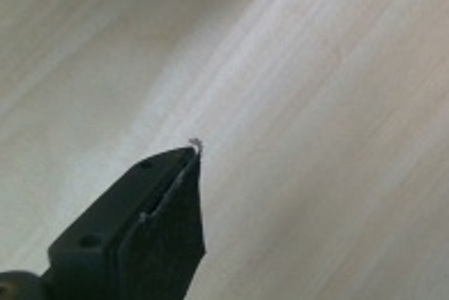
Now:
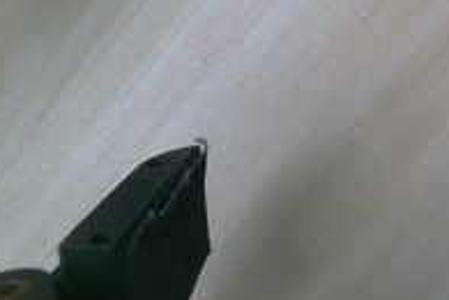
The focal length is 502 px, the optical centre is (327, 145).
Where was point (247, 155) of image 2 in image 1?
[273, 250]
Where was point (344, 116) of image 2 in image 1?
[356, 214]
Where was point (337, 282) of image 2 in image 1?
out of view
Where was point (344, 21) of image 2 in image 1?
[354, 132]
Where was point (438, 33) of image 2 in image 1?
[436, 139]
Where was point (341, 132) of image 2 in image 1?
[354, 228]
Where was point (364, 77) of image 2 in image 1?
[373, 180]
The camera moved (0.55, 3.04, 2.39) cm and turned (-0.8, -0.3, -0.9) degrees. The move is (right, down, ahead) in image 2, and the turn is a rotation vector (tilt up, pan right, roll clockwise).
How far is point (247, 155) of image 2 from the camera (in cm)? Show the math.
In image 1: (273, 250)
Lens distortion: small
Corrected for the turn = (273, 250) rotated by (0.8, 0.3, 0.9) degrees = (274, 242)
Shift in y = 242 - 155 = 87 px
Pixels from centre = 242 - 145 = 97 px
Depth = (focal length · move down - pixels from centre · move ahead) / shift = (502 · 3.04 - 97 · 2.39) / 87 = (1526.08 - 231.83) / 87 = 1294.25 / 87 = 14.9 cm
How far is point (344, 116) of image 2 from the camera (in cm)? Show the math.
In image 1: (356, 214)
Lens distortion: small
Corrected for the turn = (356, 214) rotated by (0.8, 0.3, 0.9) degrees = (358, 207)
Shift in y = 207 - 116 = 91 px
Pixels from centre = 207 - 145 = 62 px
Depth = (focal length · move down - pixels from centre · move ahead) / shift = (502 · 3.04 - 62 · 2.39) / 91 = (1526.08 - 148.18) / 91 = 1377.9 / 91 = 15.1 cm
